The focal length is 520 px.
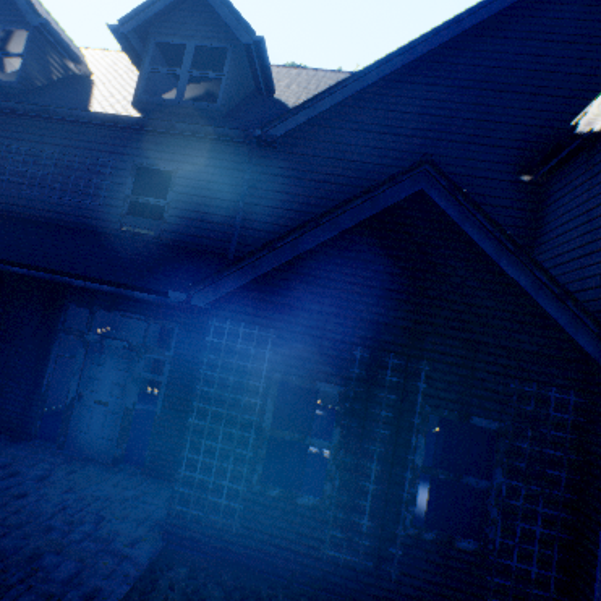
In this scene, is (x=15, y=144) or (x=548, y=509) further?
(x=15, y=144)

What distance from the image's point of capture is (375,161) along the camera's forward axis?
1019 centimetres

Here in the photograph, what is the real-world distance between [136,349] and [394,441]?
17.5 feet

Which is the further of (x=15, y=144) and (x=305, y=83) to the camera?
(x=305, y=83)

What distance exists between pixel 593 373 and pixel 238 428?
4.58 m

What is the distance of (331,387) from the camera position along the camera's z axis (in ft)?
24.1

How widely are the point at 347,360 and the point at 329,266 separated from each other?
133cm

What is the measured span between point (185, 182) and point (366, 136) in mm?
3757

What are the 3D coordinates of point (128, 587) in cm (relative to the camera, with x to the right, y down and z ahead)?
(-195, 318, 593)

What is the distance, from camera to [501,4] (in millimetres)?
9908

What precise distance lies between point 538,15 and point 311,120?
4743 millimetres

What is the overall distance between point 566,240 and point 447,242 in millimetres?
2308

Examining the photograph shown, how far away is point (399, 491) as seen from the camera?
7238 millimetres

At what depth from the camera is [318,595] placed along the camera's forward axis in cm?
719

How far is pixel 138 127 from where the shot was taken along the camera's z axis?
10329 millimetres

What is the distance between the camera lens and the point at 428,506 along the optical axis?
7.68 metres

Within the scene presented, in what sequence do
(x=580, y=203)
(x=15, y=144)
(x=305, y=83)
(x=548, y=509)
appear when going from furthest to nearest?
(x=305, y=83) → (x=15, y=144) → (x=580, y=203) → (x=548, y=509)

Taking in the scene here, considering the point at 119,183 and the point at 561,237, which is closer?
the point at 561,237

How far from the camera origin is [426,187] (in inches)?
277

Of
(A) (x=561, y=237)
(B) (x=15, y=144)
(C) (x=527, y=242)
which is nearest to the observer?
(A) (x=561, y=237)

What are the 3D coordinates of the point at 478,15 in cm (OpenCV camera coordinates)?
(333, -544, 992)

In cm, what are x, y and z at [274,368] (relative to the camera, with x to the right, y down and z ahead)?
(-41, 93, 745)

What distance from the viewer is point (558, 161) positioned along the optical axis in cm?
896
